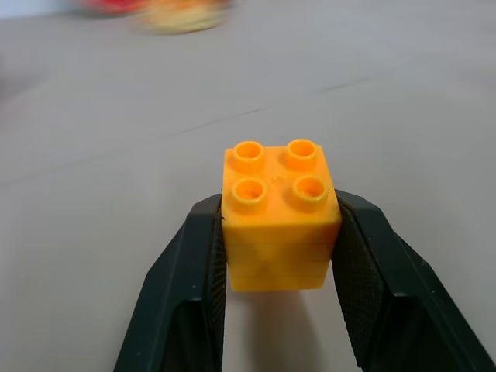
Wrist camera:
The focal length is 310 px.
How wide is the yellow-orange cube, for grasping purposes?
Approx. 30 mm.
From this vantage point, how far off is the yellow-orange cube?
Approx. 78 mm.
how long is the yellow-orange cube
Approx. 48 mm.
